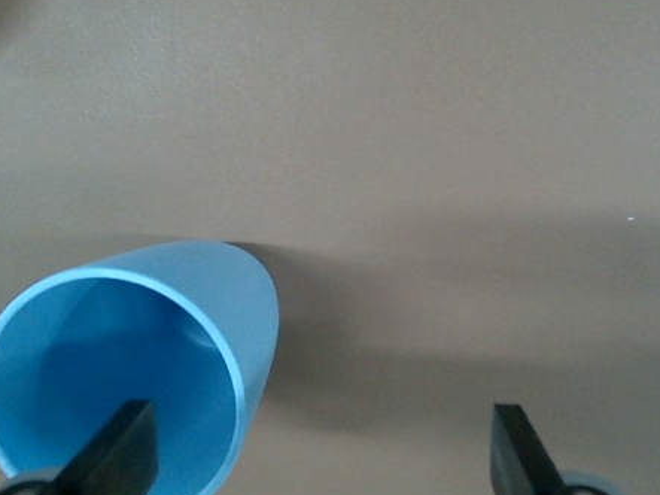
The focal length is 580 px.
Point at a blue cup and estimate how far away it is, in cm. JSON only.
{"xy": [170, 324], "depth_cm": 26.6}
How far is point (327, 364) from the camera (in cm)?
26.9
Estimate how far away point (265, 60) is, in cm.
25.1
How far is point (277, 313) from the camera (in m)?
0.258
